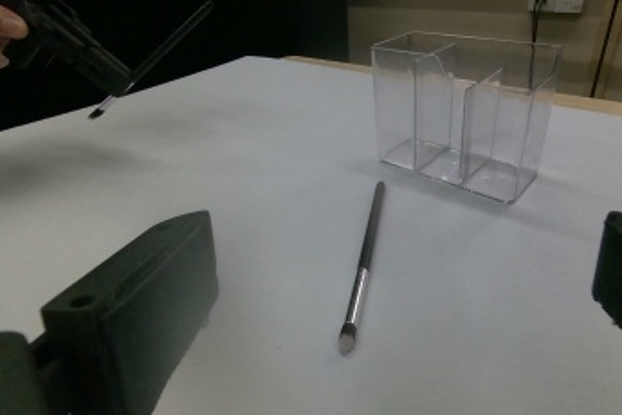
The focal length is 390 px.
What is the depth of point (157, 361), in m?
0.07
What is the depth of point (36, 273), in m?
0.26
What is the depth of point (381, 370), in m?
0.18
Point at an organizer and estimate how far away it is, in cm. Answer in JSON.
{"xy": [464, 85], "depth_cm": 26.4}
